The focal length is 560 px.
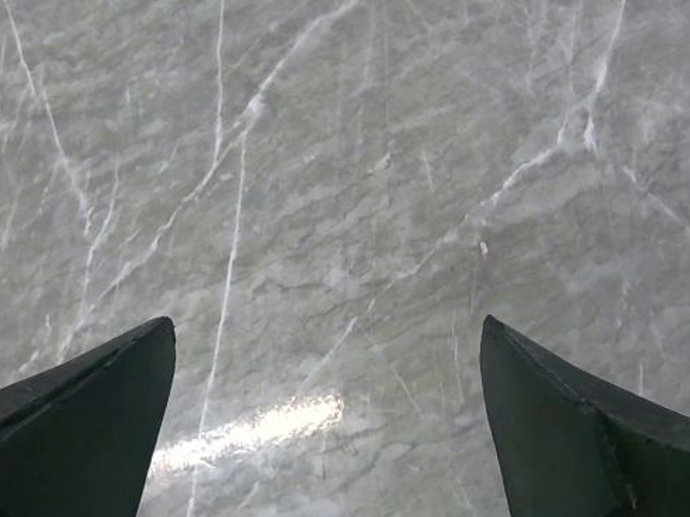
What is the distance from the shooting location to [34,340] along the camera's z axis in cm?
36.9

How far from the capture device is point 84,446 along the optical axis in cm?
10.0

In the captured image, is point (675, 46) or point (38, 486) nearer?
point (38, 486)

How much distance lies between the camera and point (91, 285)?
0.372 metres

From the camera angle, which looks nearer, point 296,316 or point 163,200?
point 296,316

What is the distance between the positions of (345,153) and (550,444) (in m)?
0.280

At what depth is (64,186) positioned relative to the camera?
15.92 inches

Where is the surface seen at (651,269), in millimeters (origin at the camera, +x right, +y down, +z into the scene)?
(161, 6, 292)

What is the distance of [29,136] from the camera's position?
42.9 centimetres

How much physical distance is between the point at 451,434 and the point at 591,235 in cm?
13.2

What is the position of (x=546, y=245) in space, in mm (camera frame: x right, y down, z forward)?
(111, -7, 309)

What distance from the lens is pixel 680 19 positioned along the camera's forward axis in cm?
33.3

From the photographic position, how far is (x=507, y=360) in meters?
0.125

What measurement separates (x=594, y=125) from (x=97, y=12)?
1.284ft

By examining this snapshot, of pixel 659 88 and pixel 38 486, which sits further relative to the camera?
pixel 659 88

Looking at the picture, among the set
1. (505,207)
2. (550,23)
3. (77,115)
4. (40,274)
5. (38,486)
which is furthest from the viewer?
(77,115)

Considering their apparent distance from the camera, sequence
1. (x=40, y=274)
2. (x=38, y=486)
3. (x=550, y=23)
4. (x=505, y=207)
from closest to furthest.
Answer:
(x=38, y=486), (x=505, y=207), (x=550, y=23), (x=40, y=274)

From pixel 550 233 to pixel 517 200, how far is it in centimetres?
2.7

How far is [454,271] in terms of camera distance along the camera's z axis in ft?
1.038

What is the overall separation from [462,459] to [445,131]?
192mm

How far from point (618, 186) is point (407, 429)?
0.178 metres

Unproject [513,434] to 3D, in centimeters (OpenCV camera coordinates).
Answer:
(3.6, 3.8, 12.0)

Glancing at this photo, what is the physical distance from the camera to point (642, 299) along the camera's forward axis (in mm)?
288
